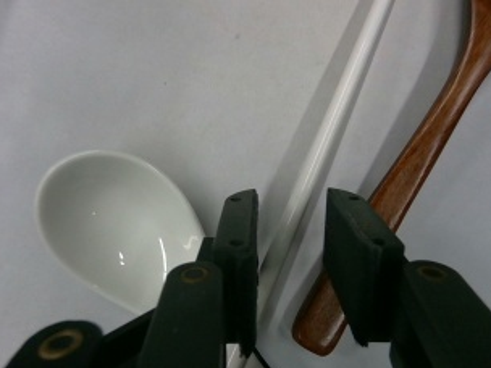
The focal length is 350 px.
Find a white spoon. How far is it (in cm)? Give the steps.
Location: (118, 225)
Endpoints: (73, 270), (158, 171)
Apparent size = sqrt((158 - 73)^2 + (270 - 171)^2) = 130 px
Actual size ≈ 4.1 cm
Distance = focal length * actual size / apparent size = 350 * 4.1 / 130 = 11.0 cm
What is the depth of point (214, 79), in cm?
11.9
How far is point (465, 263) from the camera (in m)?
0.119
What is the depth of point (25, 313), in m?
0.124
